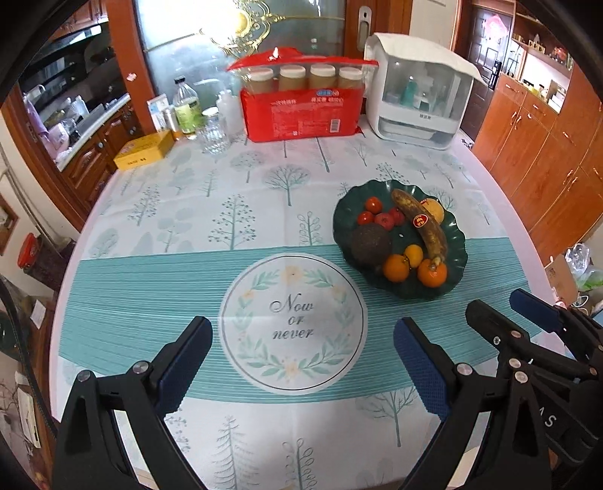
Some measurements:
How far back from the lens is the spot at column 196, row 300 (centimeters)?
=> The camera is 31.8 cm from the spot at column 196, row 300.
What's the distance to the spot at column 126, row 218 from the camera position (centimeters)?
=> The camera is 41.5 cm from the spot at column 126, row 218.
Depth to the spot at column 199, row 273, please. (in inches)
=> Estimated at 13.5 in.
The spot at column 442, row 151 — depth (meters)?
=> Close to 0.530 m.
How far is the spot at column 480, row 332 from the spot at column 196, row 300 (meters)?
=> I get 0.341 m.
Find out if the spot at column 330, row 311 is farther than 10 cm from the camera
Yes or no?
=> yes
